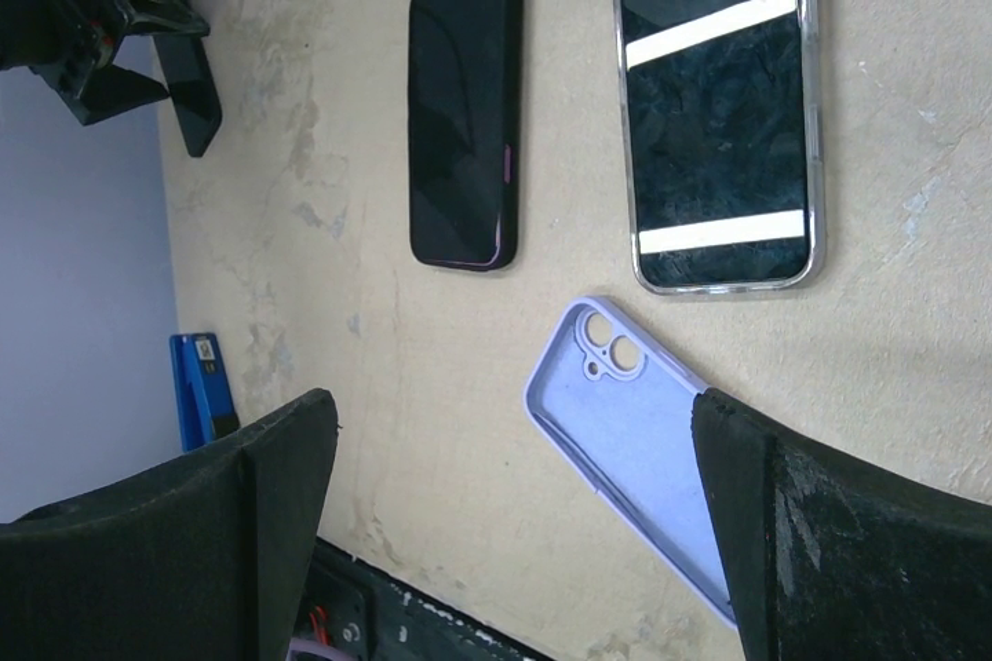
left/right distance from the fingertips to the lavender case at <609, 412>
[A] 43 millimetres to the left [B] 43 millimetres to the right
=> B
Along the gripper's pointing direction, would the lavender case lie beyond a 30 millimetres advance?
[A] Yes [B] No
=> A
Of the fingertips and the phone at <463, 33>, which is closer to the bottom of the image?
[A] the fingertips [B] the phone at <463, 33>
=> A
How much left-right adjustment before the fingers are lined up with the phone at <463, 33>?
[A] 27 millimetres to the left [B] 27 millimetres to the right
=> A
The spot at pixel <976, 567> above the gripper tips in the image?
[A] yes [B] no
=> B
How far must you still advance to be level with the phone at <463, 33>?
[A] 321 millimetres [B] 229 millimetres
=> B
